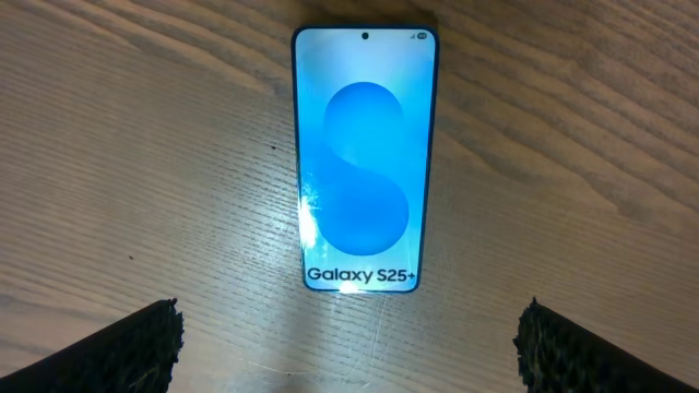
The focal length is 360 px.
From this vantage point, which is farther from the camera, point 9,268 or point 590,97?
point 9,268

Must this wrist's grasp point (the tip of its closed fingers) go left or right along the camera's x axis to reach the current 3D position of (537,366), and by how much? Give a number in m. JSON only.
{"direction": "right", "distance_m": 0.047}

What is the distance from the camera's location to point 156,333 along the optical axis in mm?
86

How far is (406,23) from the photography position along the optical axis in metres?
0.186

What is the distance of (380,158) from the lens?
0.200m

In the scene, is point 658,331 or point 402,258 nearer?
point 402,258

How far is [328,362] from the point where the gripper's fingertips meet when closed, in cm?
19.1

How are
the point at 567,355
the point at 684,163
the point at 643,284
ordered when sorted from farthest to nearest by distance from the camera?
1. the point at 643,284
2. the point at 684,163
3. the point at 567,355

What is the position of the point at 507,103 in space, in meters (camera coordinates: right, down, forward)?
(0.087, -0.053, 0.199)

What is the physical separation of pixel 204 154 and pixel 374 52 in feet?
0.374

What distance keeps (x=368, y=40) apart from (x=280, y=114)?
0.063 metres

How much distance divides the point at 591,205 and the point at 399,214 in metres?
0.121

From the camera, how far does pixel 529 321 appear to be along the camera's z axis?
9.1cm

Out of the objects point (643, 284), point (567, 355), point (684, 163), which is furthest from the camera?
point (643, 284)

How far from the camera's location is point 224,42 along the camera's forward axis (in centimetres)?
19.0

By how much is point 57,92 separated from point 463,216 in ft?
0.817

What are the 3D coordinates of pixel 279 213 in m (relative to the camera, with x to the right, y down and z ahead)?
(-0.046, 0.010, 0.223)

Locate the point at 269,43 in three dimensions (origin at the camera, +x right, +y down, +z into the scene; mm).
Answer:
(-45, -83, 190)

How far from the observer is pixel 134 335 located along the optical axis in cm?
7.7

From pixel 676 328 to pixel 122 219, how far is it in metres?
0.385

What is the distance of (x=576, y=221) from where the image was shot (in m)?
0.222

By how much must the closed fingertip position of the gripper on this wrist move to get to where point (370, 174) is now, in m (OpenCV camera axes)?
(0.012, -0.047, 0.108)

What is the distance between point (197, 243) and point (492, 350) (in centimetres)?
22.0

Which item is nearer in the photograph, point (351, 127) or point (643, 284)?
point (351, 127)

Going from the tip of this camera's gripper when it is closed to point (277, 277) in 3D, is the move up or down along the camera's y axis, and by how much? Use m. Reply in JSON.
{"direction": "down", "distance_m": 0.021}

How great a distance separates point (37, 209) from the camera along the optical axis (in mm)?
224

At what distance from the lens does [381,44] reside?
180mm
